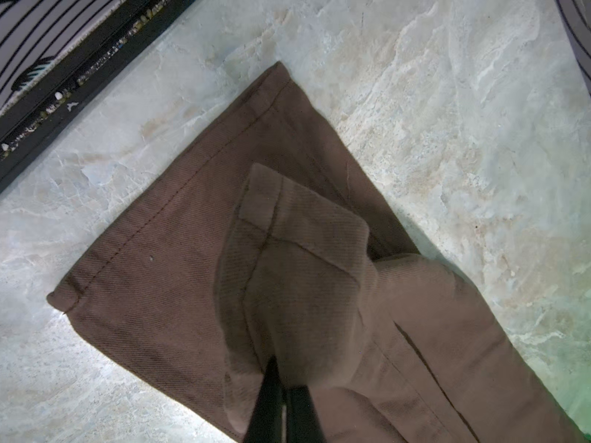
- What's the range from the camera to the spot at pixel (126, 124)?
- around 15.7 cm
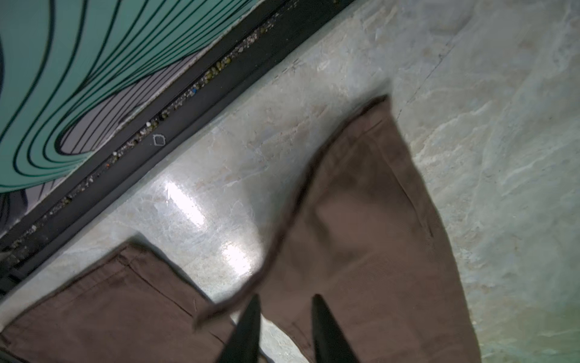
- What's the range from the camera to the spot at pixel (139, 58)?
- around 13.8 cm
